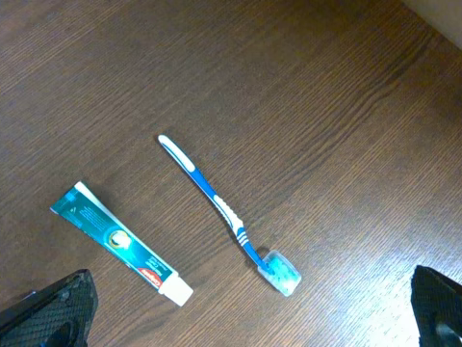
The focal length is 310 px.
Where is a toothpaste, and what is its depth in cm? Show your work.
Position in the image: (79, 206)
Edges: (64, 195), (191, 291)
Span in pixels = √((191 − 64)² + (291 − 195)²) = 159 px
True span ≈ 14.4 cm
Depth = focal length × true span / span in pixels = 310 × 14.4 / 159 = 28.1 cm
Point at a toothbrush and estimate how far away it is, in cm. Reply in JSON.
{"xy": [276, 269], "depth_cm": 27.1}
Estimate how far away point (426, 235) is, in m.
0.301
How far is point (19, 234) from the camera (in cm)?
27.8
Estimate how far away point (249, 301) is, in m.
0.276
